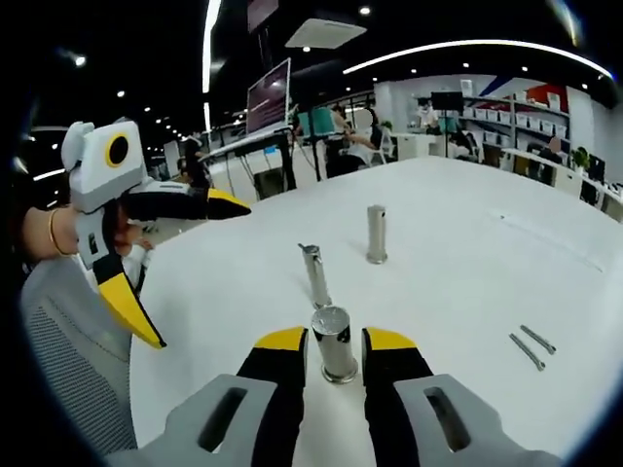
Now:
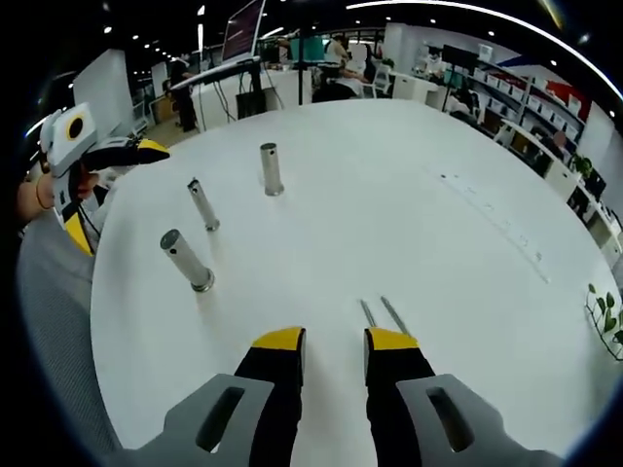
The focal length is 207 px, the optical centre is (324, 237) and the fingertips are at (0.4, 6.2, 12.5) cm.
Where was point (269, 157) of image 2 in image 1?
[378, 219]
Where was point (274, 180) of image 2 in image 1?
[381, 245]
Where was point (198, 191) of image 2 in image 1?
[317, 258]
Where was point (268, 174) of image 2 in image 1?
[374, 239]
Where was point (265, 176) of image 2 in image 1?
[369, 242]
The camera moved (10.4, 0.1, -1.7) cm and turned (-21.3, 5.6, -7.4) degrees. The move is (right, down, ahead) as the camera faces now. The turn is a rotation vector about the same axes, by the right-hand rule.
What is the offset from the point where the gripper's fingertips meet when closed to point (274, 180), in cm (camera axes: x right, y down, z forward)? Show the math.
Same point in image 1: (381, 245)
Lens distortion: small
With the camera's turn undone = (381, 245) rotated by (21.3, -5.6, 7.4) degrees = (365, 173)
Disparity in x = 365 - 274 = 91 px
Pixels from centre = 365 - 324 = 41 px
Depth = (focal length × move right - pixels from centre × move ahead) / disparity = (207 × 10.4 - 41 × (-1.7)) / 91 = (2152.8 - (-69.7)) / 91 = 2222.5 / 91 = 24.4 cm
Right of the camera ≈ -6.1 cm
Down from the camera ≈ -7.1 cm
From the fingertips = (right, down, depth) - fingertips = (-6.1, -7.1, 24.4) - (0.4, 6.2, 12.5) = (-6.5, -13.3, 11.9) cm
Would closing now pinch that exact spot? no
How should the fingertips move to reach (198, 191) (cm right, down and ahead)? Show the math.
Same point in image 1: (317, 258)
Lens distortion: too large to triangulate
Depth by eye ≈ 17.2 cm
Right of the camera ≈ -12.4 cm
Down from the camera ≈ -4.6 cm
From the fingertips = (right, down, depth) - fingertips = (-12.4, -4.6, 17.2) - (0.4, 6.2, 12.5) = (-12.8, -10.8, 4.7) cm
Would closing now pinch that exact spot? no
